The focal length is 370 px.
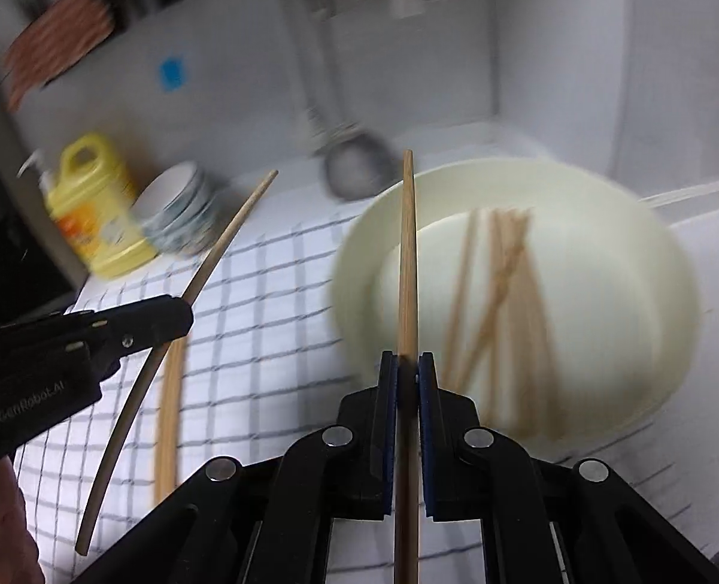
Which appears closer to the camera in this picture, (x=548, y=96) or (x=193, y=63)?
(x=548, y=96)

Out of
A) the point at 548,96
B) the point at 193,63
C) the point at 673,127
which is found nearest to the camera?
the point at 673,127

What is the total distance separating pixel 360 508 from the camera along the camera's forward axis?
0.220 ft

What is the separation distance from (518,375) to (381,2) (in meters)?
0.452

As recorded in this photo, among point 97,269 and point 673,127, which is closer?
point 673,127

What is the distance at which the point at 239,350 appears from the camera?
0.350m

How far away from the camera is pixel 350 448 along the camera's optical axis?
7.6 cm

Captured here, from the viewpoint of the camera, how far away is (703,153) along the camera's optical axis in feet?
0.869

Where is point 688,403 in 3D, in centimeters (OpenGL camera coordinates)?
(26.0, -9.5, -19.8)

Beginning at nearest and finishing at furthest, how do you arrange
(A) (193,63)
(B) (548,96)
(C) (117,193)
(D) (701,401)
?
(D) (701,401)
(B) (548,96)
(A) (193,63)
(C) (117,193)

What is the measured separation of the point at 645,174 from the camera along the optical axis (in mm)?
283

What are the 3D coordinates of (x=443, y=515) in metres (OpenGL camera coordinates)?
(0.016, -0.047, -0.066)

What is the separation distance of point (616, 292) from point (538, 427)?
148mm

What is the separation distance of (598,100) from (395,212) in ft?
0.758

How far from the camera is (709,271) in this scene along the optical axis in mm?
265

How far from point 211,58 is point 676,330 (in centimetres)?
57.9

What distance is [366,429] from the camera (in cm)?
8.7

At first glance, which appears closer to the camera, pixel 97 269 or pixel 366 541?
pixel 366 541

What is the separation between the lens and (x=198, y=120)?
1.452ft

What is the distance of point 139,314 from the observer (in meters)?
0.132

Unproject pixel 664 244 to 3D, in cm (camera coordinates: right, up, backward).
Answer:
(25.3, 3.9, -22.9)

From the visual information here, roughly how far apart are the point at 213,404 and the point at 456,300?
24.0 centimetres

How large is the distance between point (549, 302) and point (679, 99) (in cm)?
25.5
